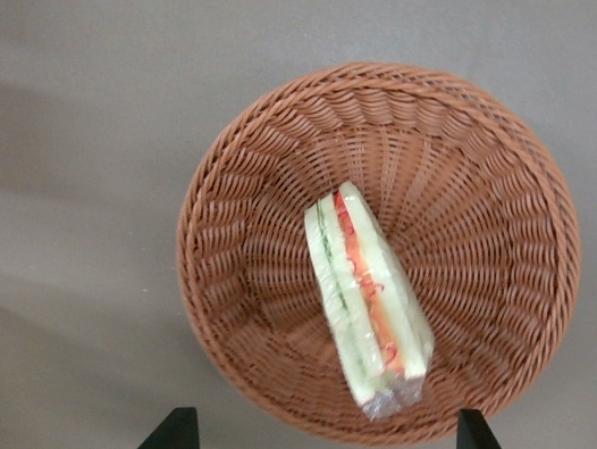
distance, fingertips to the sandwich:
12.7 cm
forward TCP travel left to the basket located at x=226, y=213:
18.4 cm
required lateral move for the basket:
Left
Cam-frame end effector up/down to face the basket:
Up
